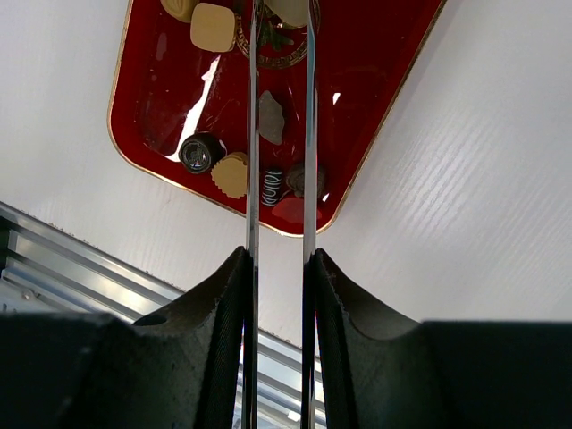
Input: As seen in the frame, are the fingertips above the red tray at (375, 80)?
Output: No
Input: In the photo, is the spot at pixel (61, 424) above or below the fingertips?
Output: Below
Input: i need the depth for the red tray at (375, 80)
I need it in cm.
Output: About 21.0 centimetres
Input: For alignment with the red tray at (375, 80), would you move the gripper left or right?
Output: Right
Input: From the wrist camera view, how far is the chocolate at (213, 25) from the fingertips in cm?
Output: About 14.8 centimetres
